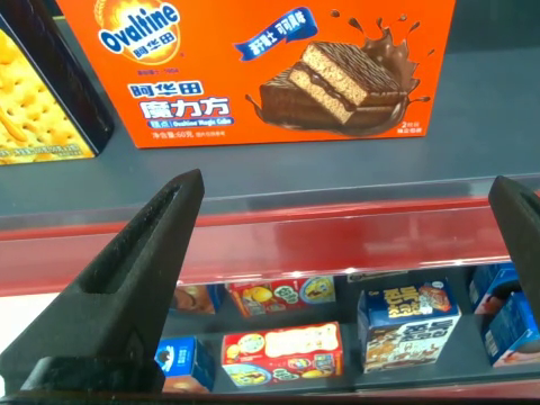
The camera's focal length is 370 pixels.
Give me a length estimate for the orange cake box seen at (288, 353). About 0.140 metres
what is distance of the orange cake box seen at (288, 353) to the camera About 0.422 metres
